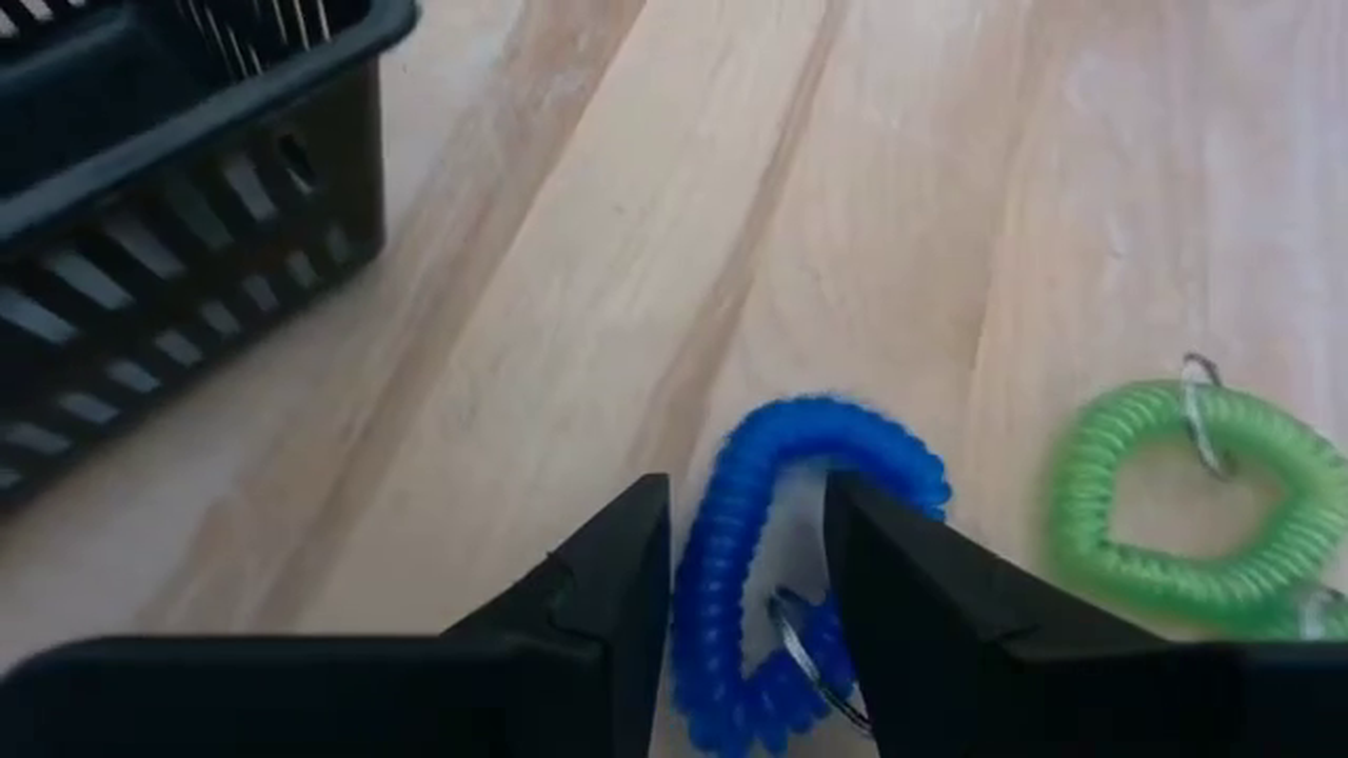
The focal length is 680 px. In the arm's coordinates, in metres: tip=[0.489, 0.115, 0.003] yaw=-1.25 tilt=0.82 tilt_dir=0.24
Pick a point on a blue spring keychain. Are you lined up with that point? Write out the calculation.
Blue spring keychain: at (790, 552)
Going straight down, the gripper lands at: (743, 498)
Error right in the image: about 0.008 m
Error up in the image: about -0.008 m
Image right, in the arm's axes = (cos(yaw), sin(yaw)) = (cos(-1.25), sin(-1.25)) = (0.315, -0.949)
Image up, in the arm's axes = (-sin(yaw), cos(yaw)) = (0.949, 0.315)
Move = error right * image right + error up * image up = 0.008 * (0.315, -0.949) + (-0.008) * (0.949, 0.315) = (-0.005, -0.010) m
New position = tip + move = (0.489, 0.115) + (-0.005, -0.010) = (0.484, 0.105) m
Length of the move = sqrt((-0.005)^2 + (-0.010)^2) = 0.011 m
Lined up (within 0.02 m)? 0.011 < 0.02, so yes
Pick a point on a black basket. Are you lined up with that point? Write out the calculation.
Black basket: at (171, 148)
Going straight down, the gripper lands at: (743, 498)
Error right in the image: about -0.071 m
Error up in the image: about 0.024 m
Image right, in the arm's axes = (cos(yaw), sin(yaw)) = (cos(-1.25), sin(-1.25)) = (0.315, -0.949)
Image up, in the arm's axes = (-sin(yaw), cos(yaw)) = (0.949, 0.315)
Move = error right * image right + error up * image up = -0.071 * (0.315, -0.949) + 0.024 * (0.949, 0.315) = (0.000, 0.075) m
New position = tip + move = (0.489, 0.115) + (0.000, 0.075) = (0.489, 0.190) m
Length of the move = sqrt(0.000^2 + 0.075^2) = 0.075 m
Lined up (within 0.02 m)? 0.075 >= 0.02, so no
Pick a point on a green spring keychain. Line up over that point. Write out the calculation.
Green spring keychain: at (1191, 502)
Going straight down, the gripper lands at: (743, 498)
Error right in the image: about 0.080 m
Error up in the image: about 0.002 m
Image right, in the arm's axes = (cos(yaw), sin(yaw)) = (cos(-1.25), sin(-1.25)) = (0.315, -0.949)
Image up, in the arm's axes = (-sin(yaw), cos(yaw)) = (0.949, 0.315)
Move = error right * image right + error up * image up = 0.080 * (0.315, -0.949) + 0.002 * (0.949, 0.315) = (0.027, -0.075) m
New position = tip + move = (0.489, 0.115) + (0.027, -0.075) = (0.516, 0.040) m
Length of the move = sqrt(0.027^2 + (-0.075)^2) = 0.080 m
Already lined up (within 0.02 m)? 0.080 >= 0.02, so no
